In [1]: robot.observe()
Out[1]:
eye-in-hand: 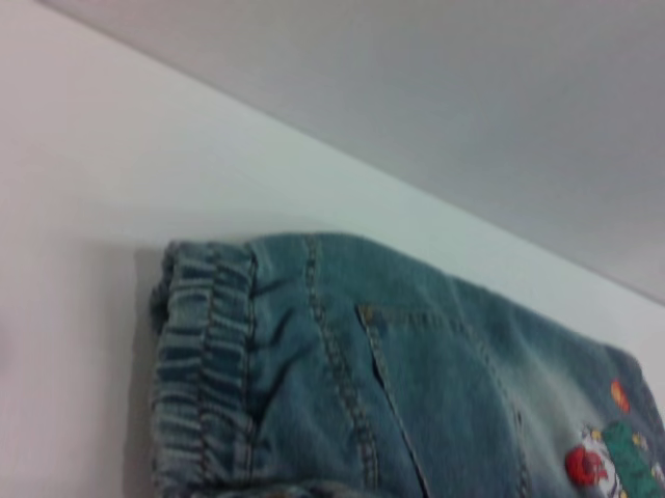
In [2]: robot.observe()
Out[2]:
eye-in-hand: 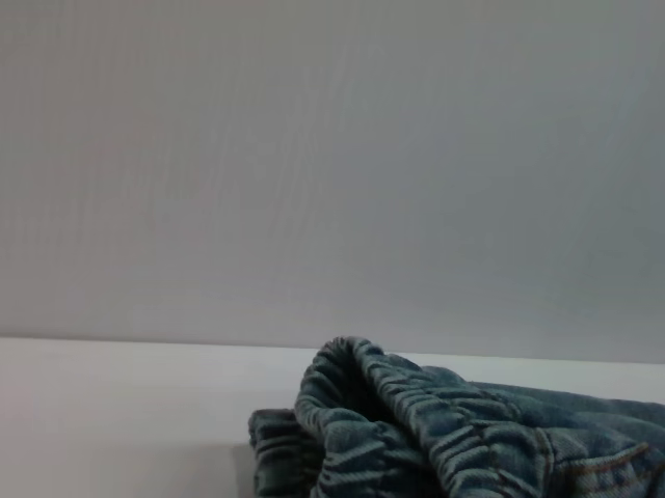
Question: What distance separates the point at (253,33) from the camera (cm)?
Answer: 28.9 centimeters

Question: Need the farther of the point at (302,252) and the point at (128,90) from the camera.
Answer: the point at (302,252)

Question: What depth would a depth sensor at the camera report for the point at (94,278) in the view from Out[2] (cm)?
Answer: 33.0 centimeters

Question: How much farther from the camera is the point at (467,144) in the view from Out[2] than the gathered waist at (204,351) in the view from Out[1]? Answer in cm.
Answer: 5.2 centimeters

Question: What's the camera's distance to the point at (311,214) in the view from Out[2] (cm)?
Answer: 34.5 centimeters

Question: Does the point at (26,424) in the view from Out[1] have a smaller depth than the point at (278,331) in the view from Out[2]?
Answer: yes

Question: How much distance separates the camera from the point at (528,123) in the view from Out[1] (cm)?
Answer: 45.7 centimeters

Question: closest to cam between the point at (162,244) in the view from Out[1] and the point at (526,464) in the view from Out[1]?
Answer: the point at (162,244) in the view from Out[1]

